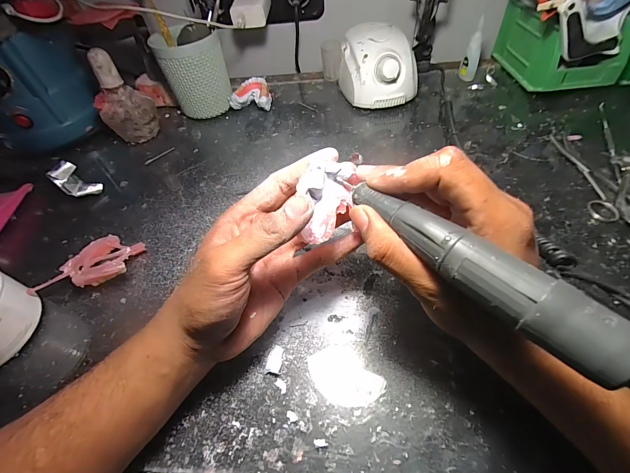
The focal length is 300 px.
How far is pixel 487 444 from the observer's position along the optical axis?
20.2 cm

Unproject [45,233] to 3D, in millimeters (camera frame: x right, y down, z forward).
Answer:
(-322, -3, 359)

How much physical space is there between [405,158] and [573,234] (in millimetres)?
192

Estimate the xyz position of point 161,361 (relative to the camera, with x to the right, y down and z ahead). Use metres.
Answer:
(-0.094, 0.076, 0.184)

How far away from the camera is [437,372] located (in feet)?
0.770

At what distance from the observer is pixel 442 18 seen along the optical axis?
20.30 inches

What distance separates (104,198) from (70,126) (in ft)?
0.562

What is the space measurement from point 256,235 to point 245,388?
0.133 m

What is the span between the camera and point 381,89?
0.437m

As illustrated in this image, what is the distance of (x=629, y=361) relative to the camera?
103 mm

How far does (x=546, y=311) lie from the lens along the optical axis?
0.386ft

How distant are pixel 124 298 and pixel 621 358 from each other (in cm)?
35.0

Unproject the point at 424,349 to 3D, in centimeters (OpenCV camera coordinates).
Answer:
(8.9, 9.3, 24.5)

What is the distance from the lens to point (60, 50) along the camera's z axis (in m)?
0.428

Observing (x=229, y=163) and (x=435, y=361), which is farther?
(x=229, y=163)

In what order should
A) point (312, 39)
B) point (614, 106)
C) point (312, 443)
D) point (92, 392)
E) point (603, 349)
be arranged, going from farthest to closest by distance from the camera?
point (312, 39) > point (614, 106) > point (312, 443) > point (92, 392) > point (603, 349)

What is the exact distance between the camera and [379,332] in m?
0.253

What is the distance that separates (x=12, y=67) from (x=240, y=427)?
0.506 meters

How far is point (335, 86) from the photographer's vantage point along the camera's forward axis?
524 mm

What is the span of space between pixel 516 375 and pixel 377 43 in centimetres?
44.3

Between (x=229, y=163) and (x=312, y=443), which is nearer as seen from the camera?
(x=312, y=443)

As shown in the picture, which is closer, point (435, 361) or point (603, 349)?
point (603, 349)

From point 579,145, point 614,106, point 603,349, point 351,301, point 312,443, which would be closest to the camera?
point 603,349
